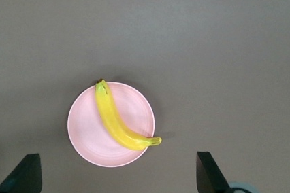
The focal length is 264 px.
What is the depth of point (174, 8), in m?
0.61
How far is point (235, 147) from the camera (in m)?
0.64
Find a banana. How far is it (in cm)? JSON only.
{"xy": [119, 125], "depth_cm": 58.0}
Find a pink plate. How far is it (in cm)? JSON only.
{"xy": [86, 136], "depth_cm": 60.9}
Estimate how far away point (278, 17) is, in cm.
62.3
